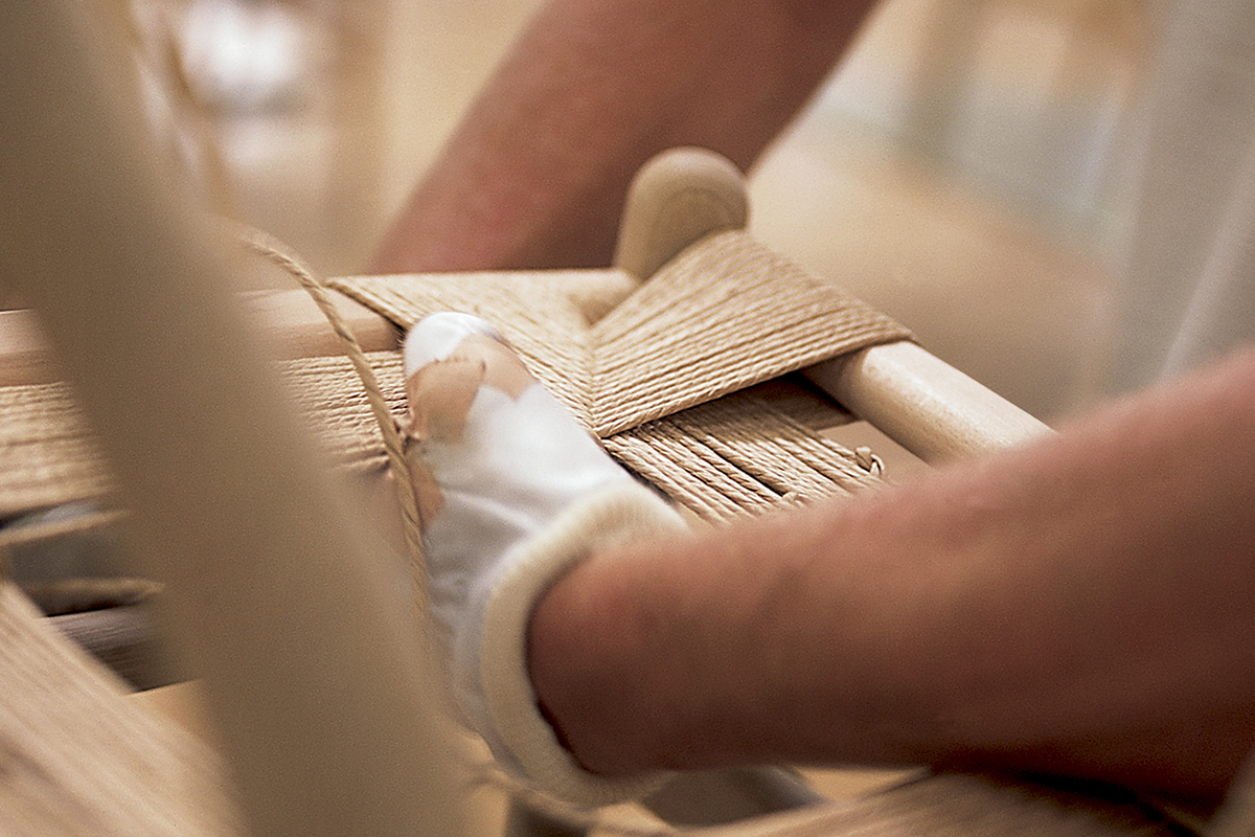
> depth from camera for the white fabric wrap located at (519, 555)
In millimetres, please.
Around 384 millimetres.
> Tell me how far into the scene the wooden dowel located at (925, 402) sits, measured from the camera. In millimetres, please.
It's 484 millimetres away.
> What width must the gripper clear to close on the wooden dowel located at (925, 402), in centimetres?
About 3.0 centimetres across.
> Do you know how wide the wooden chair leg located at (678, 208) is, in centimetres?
Something like 3.3 centimetres.
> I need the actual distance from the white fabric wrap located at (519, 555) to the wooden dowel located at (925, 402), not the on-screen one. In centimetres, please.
Just about 16.1 centimetres.
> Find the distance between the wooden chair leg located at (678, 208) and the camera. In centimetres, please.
Looks like 55.4 centimetres.
